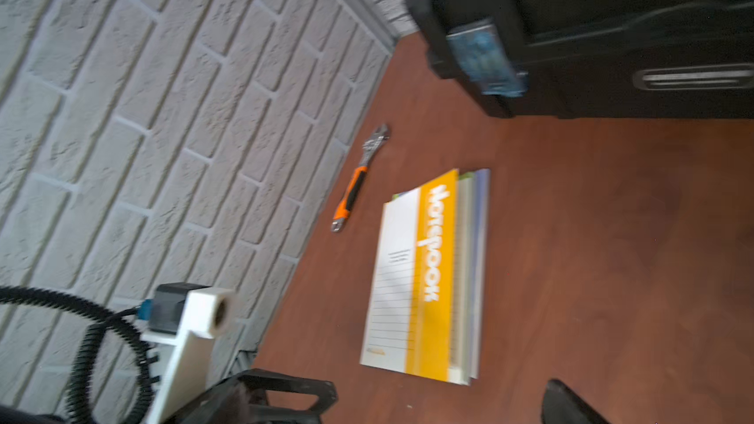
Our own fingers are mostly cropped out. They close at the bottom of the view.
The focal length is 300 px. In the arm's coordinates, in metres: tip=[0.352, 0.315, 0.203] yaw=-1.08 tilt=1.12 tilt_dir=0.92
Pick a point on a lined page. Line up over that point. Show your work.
Lined page: at (388, 318)
Going straight down, the gripper lands at: (566, 403)
Error right in the picture ≈ -0.181 m
Error up in the picture ≈ 0.085 m
Picture right, in the arm's axes = (cos(yaw), sin(yaw)) = (cos(-1.08), sin(-1.08)) = (0.471, -0.882)
Picture up, in the arm's axes = (-sin(yaw), cos(yaw)) = (0.882, 0.471)
Move = error right · picture right + error up · picture up = -0.181 · (0.471, -0.882) + 0.085 · (0.882, 0.471) = (-0.010, 0.200) m
Goal = tip + move = (0.352, 0.315) + (-0.010, 0.200) = (0.342, 0.515) m
Length of the move = √((-0.010)² + 0.200²) = 0.200 m
Already lined up (within 0.02 m)? 0.200 ≥ 0.02, so no
